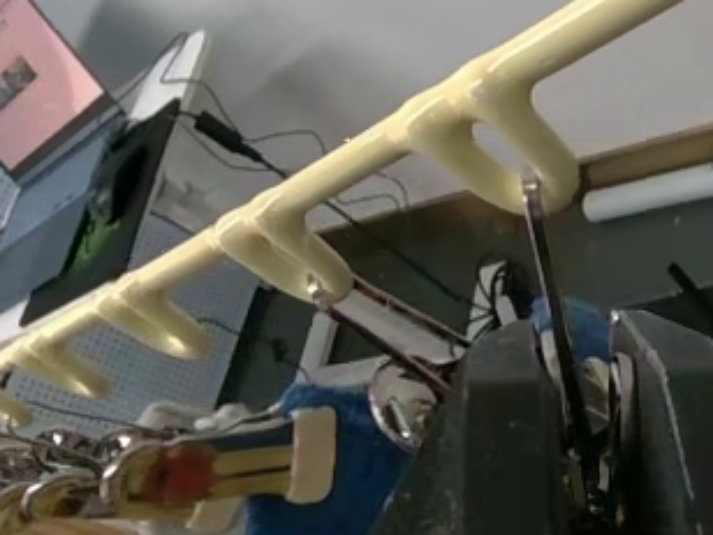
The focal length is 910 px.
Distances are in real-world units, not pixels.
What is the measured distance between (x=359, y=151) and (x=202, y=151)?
1.18 meters

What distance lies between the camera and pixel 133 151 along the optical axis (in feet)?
3.73

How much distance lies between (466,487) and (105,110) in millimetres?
1244

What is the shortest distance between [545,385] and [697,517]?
19mm

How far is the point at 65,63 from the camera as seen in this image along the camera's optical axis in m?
1.25

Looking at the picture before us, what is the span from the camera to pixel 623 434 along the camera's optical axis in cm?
8.8

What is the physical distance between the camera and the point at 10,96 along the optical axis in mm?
1339

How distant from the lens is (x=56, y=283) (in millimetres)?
1149

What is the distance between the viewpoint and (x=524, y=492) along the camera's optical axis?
2.61 inches

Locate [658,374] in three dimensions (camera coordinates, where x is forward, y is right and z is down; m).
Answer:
(0.080, 0.028, 0.010)

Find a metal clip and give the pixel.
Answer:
(572,390)

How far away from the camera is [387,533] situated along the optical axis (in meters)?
0.07

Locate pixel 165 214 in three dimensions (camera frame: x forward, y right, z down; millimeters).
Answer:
(1245, -247, -71)

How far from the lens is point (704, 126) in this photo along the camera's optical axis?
1.15 metres
